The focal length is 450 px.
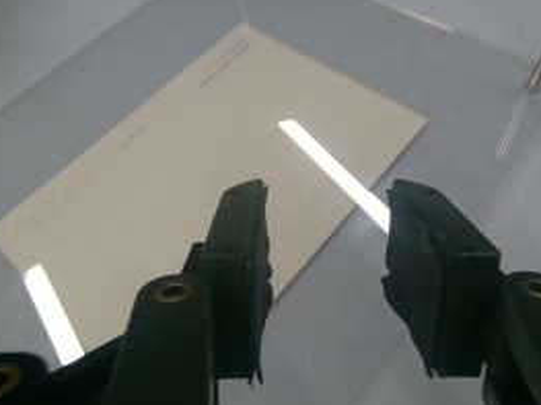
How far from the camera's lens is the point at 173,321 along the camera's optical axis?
64mm

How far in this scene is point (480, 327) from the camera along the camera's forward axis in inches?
2.90

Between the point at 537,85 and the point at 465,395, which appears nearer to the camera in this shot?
the point at 465,395

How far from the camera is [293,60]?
0.826ft

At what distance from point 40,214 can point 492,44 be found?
0.840ft

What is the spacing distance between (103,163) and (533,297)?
0.21 metres

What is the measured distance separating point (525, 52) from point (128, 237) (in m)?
0.23

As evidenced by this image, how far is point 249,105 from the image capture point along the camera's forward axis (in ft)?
0.78

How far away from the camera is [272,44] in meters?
0.26

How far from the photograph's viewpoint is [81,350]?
7.31 inches

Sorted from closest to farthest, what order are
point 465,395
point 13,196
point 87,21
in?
point 465,395 < point 13,196 < point 87,21

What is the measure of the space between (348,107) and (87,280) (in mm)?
151

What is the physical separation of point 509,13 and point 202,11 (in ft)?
0.61

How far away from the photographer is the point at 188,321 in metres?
0.06

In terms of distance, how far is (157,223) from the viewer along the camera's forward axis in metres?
0.21

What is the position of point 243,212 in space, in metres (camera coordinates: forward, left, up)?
(0.091, 0.005, -0.002)

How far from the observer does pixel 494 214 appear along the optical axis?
0.19m

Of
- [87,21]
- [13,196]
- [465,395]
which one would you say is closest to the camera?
[465,395]

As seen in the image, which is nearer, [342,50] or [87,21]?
[342,50]

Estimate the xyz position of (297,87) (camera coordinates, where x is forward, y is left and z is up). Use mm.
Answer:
(241, -15, 63)

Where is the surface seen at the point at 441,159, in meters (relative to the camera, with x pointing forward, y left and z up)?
(0.209, -0.082, 0.021)

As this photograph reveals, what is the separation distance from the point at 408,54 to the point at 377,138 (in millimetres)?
63

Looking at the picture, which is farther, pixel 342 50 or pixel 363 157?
pixel 342 50
